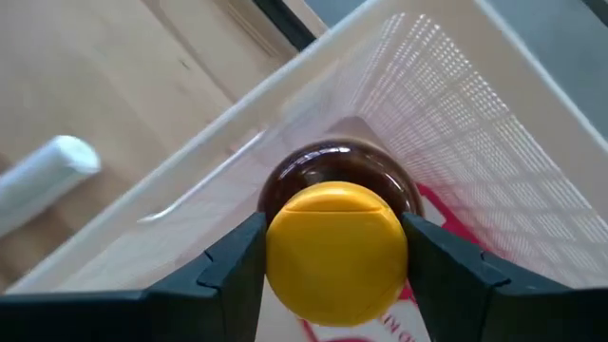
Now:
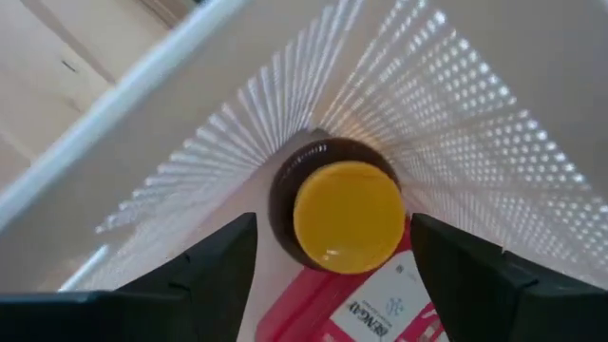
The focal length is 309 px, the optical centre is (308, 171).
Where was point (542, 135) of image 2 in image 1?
[490, 89]
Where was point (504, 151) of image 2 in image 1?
[477, 104]
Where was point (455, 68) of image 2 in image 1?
[449, 59]
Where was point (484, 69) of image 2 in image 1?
[461, 58]
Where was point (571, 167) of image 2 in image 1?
[505, 105]
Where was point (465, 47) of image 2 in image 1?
[452, 48]
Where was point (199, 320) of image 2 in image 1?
on the gripper
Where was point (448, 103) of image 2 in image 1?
[448, 80]
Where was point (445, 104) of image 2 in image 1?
[446, 81]
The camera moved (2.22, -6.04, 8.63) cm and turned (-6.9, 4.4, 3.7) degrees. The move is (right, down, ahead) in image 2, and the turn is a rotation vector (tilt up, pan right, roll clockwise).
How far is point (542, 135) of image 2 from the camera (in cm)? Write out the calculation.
Same point in image 1: (490, 89)
Lens distortion: small
Without the rotation = (490, 89) rotated by (6.9, -4.4, -3.7) degrees = (459, 41)
Disparity in y = 41 − 135 = -94 px
Pixels from centre = 41 − 171 = -130 px
Depth = (focal length × move down − pixels from centre × move ahead) ÷ disparity = (309 × (-6.04) − (-130) × 8.63) ÷ (-94) = (-1866.36 − (-1121.9)) ÷ (-94) = -744.46 ÷ (-94) = 7.9 cm
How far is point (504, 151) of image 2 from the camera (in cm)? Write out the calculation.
Same point in image 1: (477, 104)
Lens distortion: small
Without the rotation = (477, 104) rotated by (6.9, -4.4, -3.7) degrees = (447, 57)
Disparity in y = 57 − 151 = -94 px
Pixels from centre = 57 − 171 = -114 px
Depth = (focal length × move down − pixels from centre × move ahead) ÷ disparity = (309 × (-6.04) − (-114) × 8.63) ÷ (-94) = (-1866.36 − (-983.82)) ÷ (-94) = -882.54 ÷ (-94) = 9.4 cm
